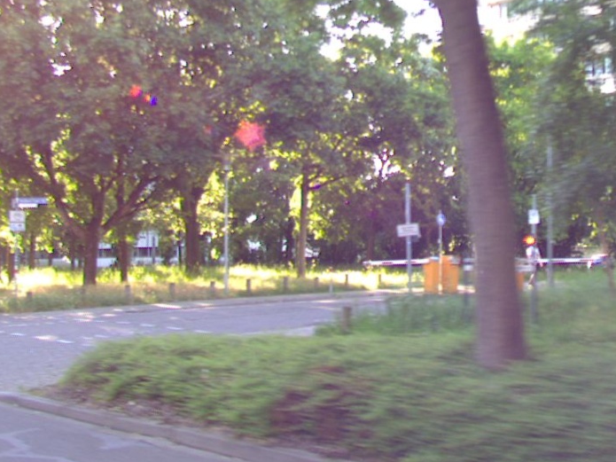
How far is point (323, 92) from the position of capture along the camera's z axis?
29.5 meters

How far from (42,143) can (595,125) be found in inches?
606

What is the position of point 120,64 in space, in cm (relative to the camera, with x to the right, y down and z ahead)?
(-508, -446, 2533)

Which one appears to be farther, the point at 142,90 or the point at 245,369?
the point at 142,90

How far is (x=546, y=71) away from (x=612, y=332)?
3450 cm

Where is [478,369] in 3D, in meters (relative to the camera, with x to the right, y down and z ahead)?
(1.43, 1.12, 7.27)

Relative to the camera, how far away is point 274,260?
70.8 m

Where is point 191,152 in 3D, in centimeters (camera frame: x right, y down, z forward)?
(-330, -221, 2638)

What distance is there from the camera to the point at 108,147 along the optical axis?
81.2ft

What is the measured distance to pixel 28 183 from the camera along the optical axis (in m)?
35.2

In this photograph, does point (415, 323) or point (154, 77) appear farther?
point (154, 77)

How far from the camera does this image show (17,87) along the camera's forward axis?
23.5 metres

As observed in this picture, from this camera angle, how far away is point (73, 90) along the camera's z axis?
24.9 m

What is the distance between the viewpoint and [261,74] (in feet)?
88.5

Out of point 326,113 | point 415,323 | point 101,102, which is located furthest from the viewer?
point 326,113

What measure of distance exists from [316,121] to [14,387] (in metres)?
17.1

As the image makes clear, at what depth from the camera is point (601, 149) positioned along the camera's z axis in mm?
14088

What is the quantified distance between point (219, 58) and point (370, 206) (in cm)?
2211

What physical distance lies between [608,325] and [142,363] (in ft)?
22.0

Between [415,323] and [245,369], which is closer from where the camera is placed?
[245,369]

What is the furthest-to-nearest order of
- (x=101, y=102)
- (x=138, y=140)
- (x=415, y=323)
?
1. (x=138, y=140)
2. (x=101, y=102)
3. (x=415, y=323)

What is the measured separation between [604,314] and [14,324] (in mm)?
14843

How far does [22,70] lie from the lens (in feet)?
77.7
